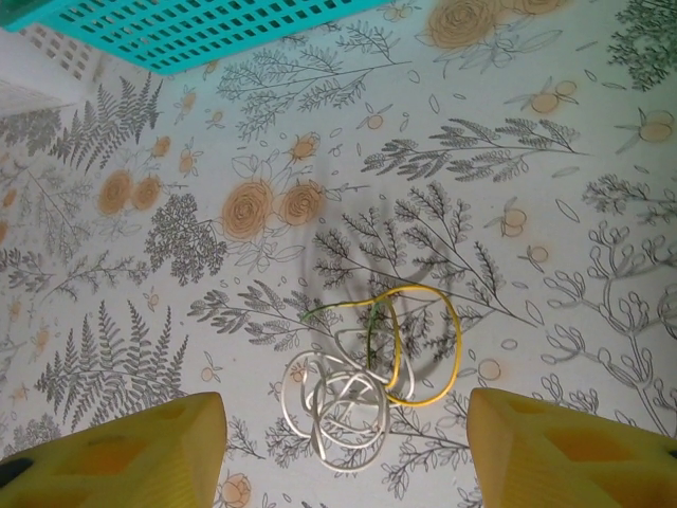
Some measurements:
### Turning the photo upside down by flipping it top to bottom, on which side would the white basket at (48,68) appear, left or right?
Left.

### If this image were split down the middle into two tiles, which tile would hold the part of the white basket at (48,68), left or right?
Left.

